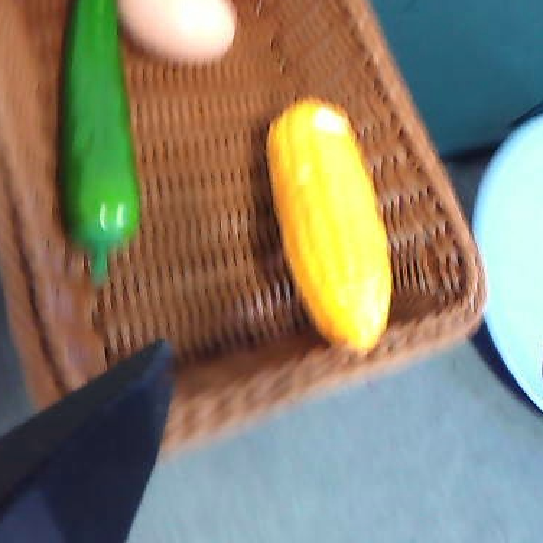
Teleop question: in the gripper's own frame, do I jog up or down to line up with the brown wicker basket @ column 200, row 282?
Go down.
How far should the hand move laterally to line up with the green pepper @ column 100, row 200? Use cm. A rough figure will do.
Roughly 11cm left for the green pepper @ column 100, row 200.
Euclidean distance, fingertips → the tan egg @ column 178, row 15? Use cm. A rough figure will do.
25cm away.
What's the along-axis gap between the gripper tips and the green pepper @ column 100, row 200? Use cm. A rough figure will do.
About 15cm.
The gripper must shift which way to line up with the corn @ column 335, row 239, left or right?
It's left for the corn @ column 335, row 239.
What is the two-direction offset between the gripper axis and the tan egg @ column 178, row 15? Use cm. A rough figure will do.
Move the gripper 9cm left and 4cm up.
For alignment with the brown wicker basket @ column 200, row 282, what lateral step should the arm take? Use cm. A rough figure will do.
My estimate is 8cm left.
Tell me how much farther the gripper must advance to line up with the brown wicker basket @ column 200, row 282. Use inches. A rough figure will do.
7in ahead.
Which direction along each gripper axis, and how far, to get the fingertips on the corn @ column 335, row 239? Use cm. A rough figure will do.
Go 1cm left, 4cm down and 15cm forward.
